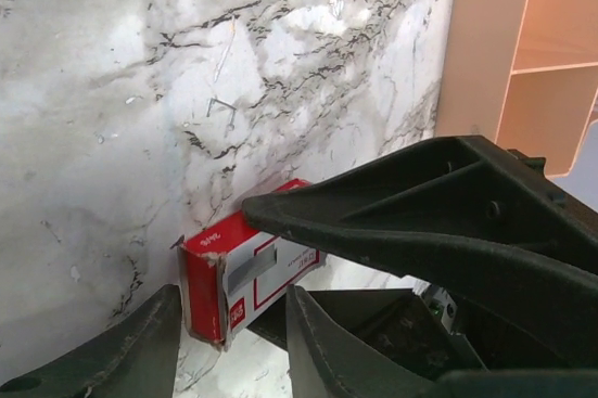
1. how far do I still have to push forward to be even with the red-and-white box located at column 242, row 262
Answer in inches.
0.5
